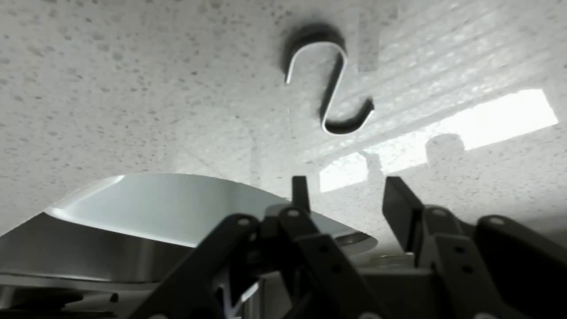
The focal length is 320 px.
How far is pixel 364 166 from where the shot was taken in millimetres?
236

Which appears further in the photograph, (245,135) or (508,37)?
(245,135)

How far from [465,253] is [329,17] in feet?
0.303

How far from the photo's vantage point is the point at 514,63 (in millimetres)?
146

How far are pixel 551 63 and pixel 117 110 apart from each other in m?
0.209

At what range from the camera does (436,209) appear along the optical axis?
0.128m

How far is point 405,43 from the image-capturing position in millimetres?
134

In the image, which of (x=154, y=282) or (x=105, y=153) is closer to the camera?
(x=105, y=153)

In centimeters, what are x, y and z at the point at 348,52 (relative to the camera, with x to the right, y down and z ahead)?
(2.7, -4.6, 13.7)

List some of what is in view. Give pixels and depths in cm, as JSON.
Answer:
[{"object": "metal hook", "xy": [335, 90], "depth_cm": 15.2}, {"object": "pale speckled counter", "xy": [132, 111], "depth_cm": 17.0}]

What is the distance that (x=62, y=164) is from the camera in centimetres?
22.0

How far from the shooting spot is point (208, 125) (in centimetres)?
18.3

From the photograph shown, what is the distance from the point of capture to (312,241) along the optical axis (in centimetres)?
10.0

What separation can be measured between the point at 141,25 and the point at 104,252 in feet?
2.653

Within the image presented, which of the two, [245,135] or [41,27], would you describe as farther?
[245,135]

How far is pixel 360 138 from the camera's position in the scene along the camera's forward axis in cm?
20.1

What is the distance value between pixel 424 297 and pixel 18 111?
202mm

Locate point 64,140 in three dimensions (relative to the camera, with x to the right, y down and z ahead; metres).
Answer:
(-0.131, -0.012, 0.193)
